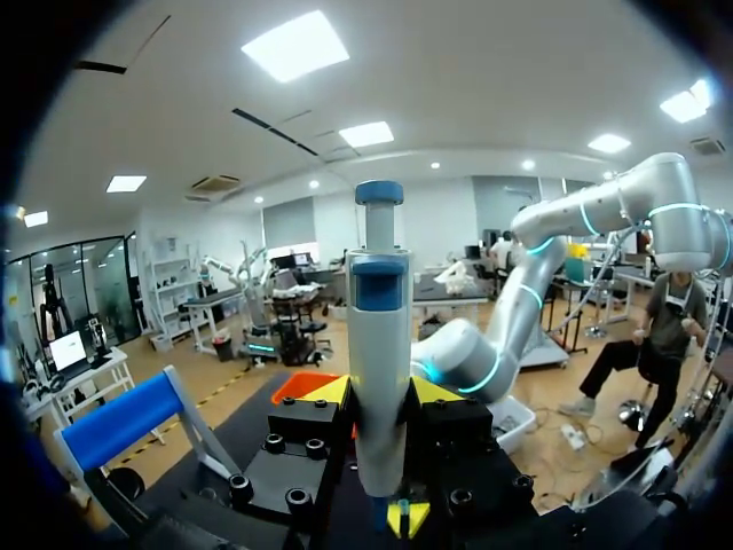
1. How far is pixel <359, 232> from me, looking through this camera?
about 537 cm
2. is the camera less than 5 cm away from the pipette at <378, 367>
no
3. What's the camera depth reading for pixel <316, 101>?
about 175 cm
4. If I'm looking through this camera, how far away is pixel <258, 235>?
about 585 cm
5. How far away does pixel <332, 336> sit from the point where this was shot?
about 324 cm
